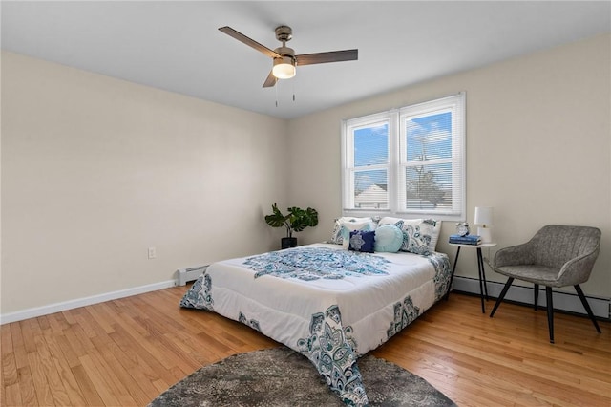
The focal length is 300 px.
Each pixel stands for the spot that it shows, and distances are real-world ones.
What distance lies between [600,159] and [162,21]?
3842 millimetres

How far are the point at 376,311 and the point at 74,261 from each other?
310 cm

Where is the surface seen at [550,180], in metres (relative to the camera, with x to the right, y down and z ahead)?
(2.34, -0.22, 2.90)

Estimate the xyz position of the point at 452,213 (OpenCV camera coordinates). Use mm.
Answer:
(1725, 117, 3547)

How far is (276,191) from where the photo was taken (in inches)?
206

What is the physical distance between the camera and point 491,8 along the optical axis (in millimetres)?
2232

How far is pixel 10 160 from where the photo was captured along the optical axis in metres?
2.82

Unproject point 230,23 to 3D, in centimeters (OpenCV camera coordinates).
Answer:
(-59, -142, 239)

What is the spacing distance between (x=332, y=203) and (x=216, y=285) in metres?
2.39

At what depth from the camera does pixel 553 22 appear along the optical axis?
2.44m

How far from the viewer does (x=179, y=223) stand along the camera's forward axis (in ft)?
13.1

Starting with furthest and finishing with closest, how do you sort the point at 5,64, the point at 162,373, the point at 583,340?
the point at 5,64 → the point at 583,340 → the point at 162,373

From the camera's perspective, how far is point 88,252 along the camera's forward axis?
10.7 ft

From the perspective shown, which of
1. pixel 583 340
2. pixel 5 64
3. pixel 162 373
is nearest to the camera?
pixel 162 373

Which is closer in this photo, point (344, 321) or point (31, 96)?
point (344, 321)

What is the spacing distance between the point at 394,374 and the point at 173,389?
4.39 feet

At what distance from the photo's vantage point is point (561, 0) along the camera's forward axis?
2.15m

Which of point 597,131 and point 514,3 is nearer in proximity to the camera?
point 514,3

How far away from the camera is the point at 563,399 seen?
5.43 ft

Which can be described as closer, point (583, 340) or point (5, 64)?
point (583, 340)

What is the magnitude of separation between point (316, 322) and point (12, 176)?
3.10 m

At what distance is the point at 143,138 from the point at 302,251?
7.71 ft

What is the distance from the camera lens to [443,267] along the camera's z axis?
325cm
